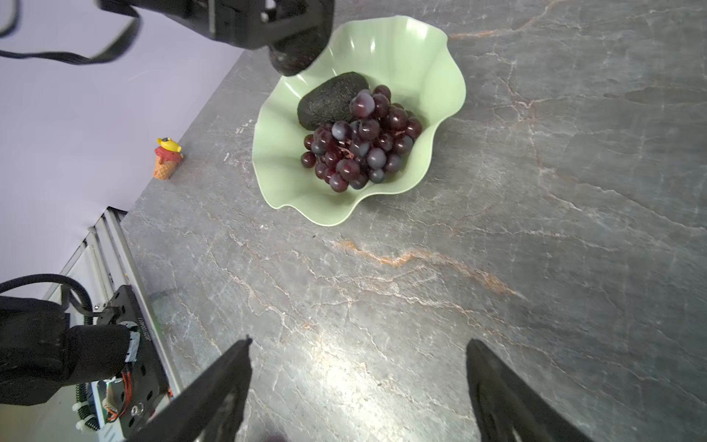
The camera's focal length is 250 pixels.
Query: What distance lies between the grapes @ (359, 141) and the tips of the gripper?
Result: About 6.7 inches
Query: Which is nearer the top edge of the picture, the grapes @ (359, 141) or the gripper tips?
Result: The grapes @ (359, 141)
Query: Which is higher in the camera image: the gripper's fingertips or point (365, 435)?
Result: The gripper's fingertips
